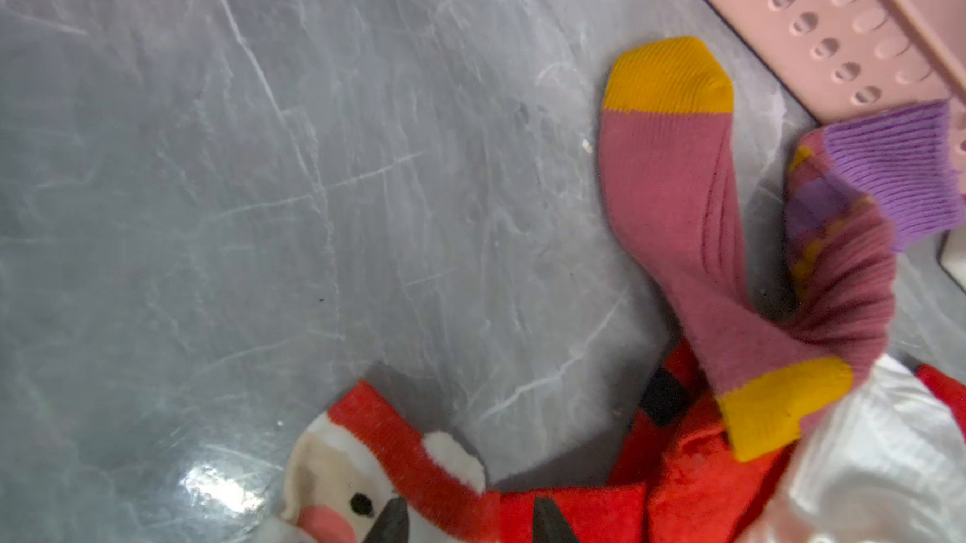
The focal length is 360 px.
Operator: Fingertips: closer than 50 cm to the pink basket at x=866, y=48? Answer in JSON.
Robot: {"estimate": true}
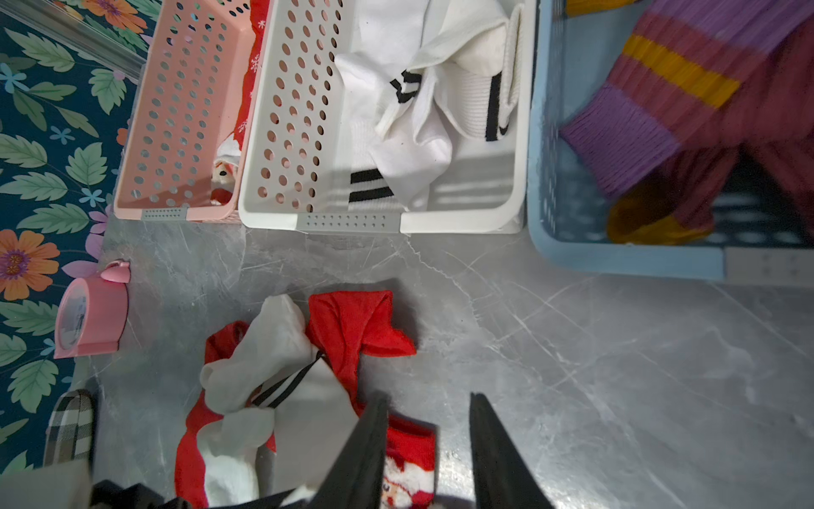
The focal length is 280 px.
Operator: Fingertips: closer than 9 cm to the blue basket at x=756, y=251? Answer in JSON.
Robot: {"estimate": false}
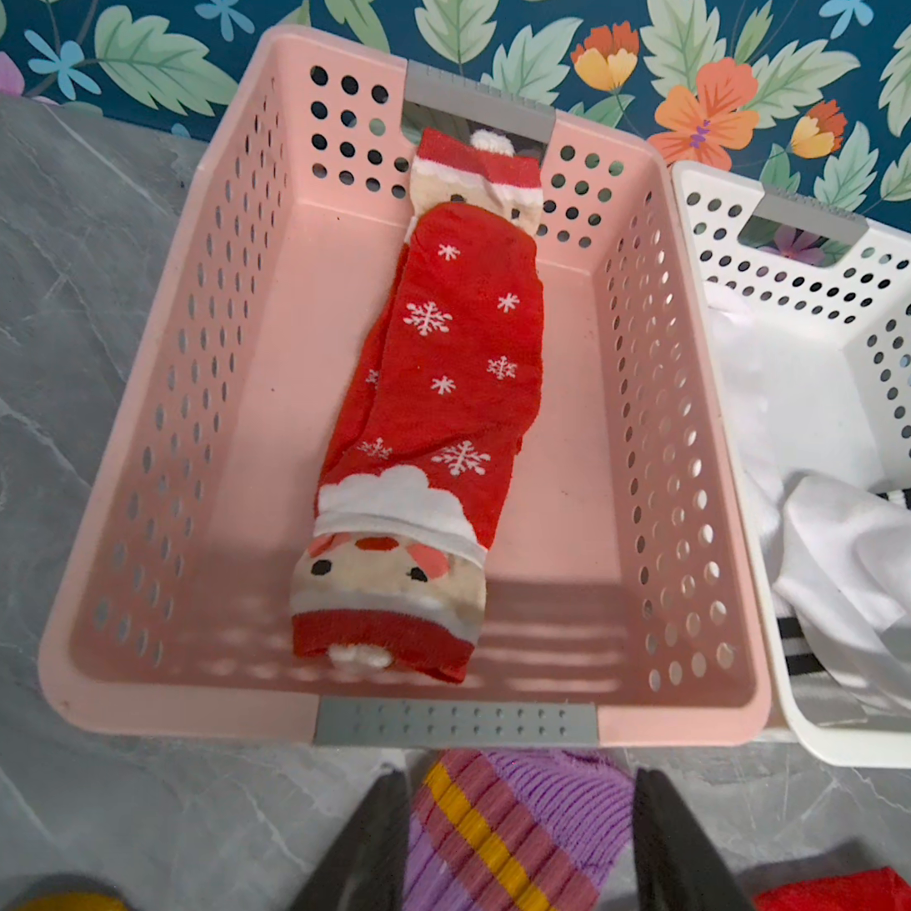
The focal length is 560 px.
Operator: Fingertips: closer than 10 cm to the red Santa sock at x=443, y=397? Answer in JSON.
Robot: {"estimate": false}
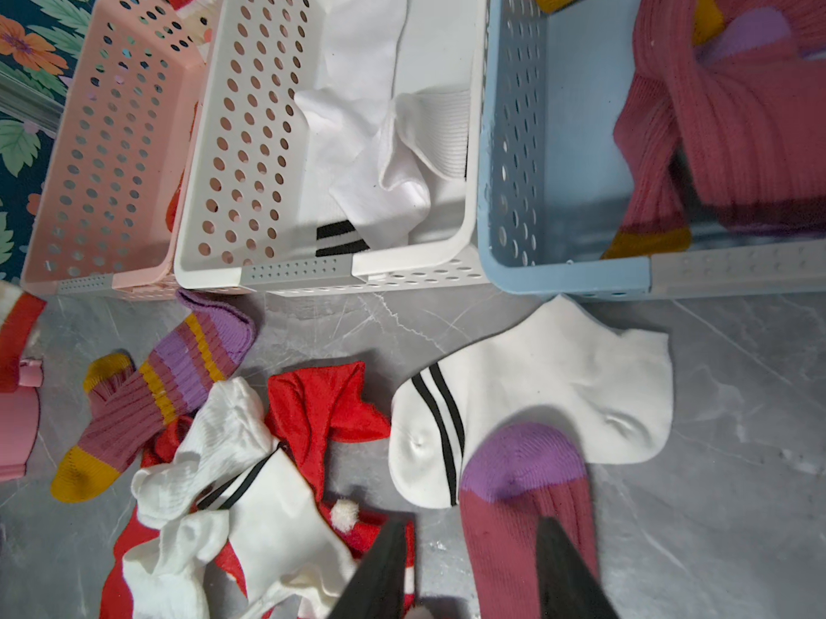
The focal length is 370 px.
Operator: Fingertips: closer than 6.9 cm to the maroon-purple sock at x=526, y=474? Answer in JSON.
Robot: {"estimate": false}
